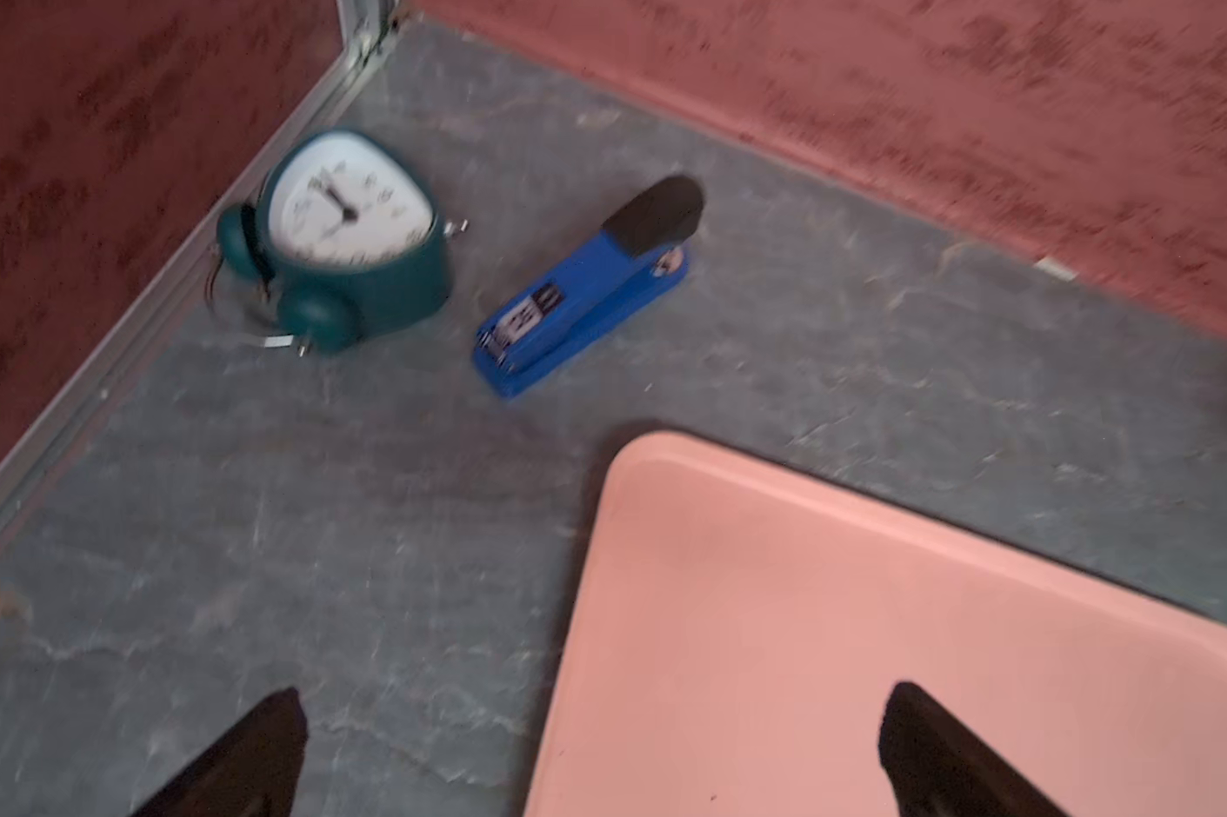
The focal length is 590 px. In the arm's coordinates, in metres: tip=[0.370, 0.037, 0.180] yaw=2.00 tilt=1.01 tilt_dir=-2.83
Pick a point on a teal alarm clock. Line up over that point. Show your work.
Teal alarm clock: at (343, 229)
Spot straight below the gripper: (504, 743)
Error right in the image ~ -0.093 m
Error up in the image ~ 0.195 m
Image right, in the arm's axes = (cos(yaw), sin(yaw)) = (cos(2.00), sin(2.00)) = (-0.416, 0.909)
Image up, in the arm's axes = (-sin(yaw), cos(yaw)) = (-0.909, -0.416)
Move = error right * image right + error up * image up = -0.093 * (-0.416, 0.909) + 0.195 * (-0.909, -0.416) = (-0.139, -0.166) m
Target = tip + move = (0.370, 0.037) + (-0.139, -0.166) = (0.231, -0.129) m
Length of the move = sqrt((-0.139)**2 + (-0.166)**2) = 0.217 m
Lined up to begin with (within 0.02 m)? 0.217 >= 0.02, so no
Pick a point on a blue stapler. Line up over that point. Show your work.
Blue stapler: at (583, 292)
Spot straight below the gripper: (504, 743)
Error right in the image ~ 0.023 m
Error up in the image ~ 0.184 m
Image right, in the arm's axes = (cos(yaw), sin(yaw)) = (cos(2.00), sin(2.00)) = (-0.416, 0.909)
Image up, in the arm's axes = (-sin(yaw), cos(yaw)) = (-0.909, -0.416)
Move = error right * image right + error up * image up = 0.023 * (-0.416, 0.909) + 0.184 * (-0.909, -0.416) = (-0.177, -0.056) m
Target = tip + move = (0.370, 0.037) + (-0.177, -0.056) = (0.193, -0.019) m
Length of the move = sqrt((-0.177)**2 + (-0.056)**2) = 0.186 m
Lined up to begin with (within 0.02 m)? 0.186 >= 0.02, so no
